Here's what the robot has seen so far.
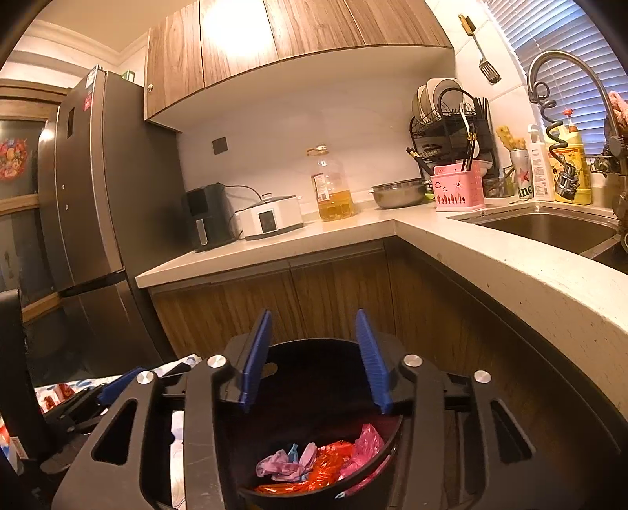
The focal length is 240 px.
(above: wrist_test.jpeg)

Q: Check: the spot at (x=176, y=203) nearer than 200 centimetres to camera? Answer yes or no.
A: yes
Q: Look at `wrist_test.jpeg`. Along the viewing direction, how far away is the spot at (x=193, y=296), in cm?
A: 79.8 centimetres
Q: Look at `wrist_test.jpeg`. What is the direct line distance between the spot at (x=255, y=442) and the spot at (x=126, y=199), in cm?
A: 99.7 centimetres
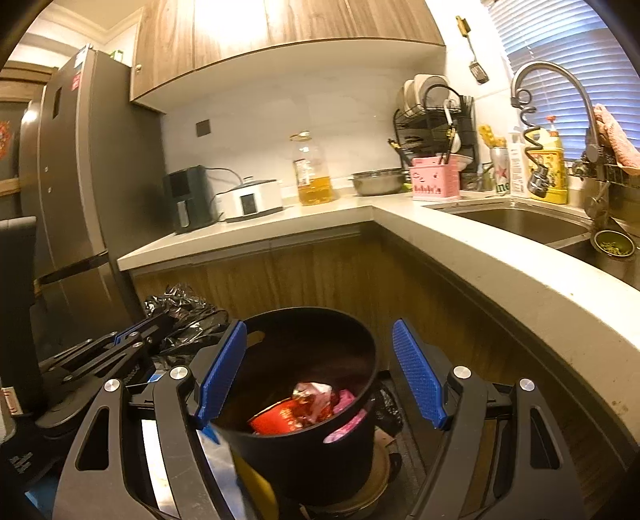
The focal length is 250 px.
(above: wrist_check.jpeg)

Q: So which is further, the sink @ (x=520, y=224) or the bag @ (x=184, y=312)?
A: the sink
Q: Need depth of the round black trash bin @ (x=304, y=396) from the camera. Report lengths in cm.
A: 35.2 centimetres
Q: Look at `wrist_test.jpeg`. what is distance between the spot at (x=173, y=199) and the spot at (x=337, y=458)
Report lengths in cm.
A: 131.1 centimetres
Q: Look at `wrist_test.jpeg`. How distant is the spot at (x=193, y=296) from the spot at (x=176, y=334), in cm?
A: 22.6 centimetres
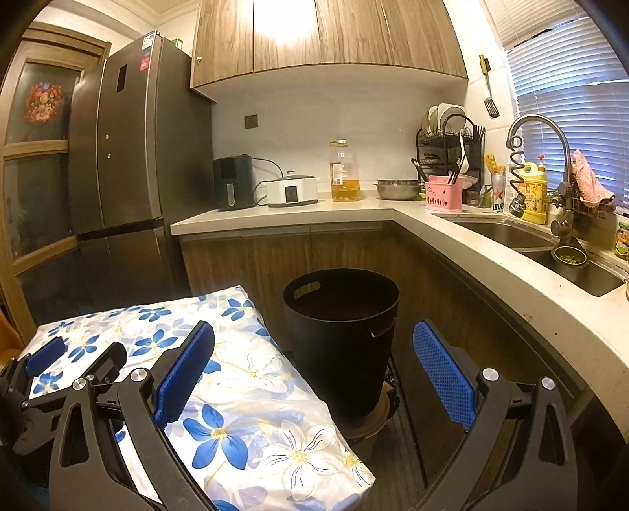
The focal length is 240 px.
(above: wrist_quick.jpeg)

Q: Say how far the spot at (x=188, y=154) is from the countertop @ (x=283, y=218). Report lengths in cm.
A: 69.2 centimetres
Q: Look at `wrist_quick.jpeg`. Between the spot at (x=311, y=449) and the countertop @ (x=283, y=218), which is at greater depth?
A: the countertop @ (x=283, y=218)
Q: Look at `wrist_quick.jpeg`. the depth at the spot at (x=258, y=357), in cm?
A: 39.2 centimetres
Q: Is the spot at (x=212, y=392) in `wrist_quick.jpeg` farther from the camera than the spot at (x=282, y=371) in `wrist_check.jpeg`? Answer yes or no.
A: no
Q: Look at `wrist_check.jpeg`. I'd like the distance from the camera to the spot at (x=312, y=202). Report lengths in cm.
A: 106.2 centimetres
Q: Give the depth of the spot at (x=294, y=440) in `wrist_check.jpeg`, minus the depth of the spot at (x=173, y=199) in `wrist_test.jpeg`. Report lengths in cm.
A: -96.5 centimetres
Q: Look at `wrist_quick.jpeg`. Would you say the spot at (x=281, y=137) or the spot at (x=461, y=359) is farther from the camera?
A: the spot at (x=281, y=137)
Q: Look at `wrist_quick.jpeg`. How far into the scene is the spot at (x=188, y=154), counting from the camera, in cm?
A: 109.5 centimetres
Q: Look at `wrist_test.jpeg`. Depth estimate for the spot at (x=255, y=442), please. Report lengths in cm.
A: 28.1 centimetres
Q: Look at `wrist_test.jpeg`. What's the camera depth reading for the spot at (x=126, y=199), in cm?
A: 77.3 centimetres
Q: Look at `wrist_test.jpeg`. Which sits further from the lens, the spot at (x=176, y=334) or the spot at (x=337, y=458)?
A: the spot at (x=176, y=334)
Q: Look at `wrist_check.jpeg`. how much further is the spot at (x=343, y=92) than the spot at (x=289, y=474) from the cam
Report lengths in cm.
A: 91.9 centimetres
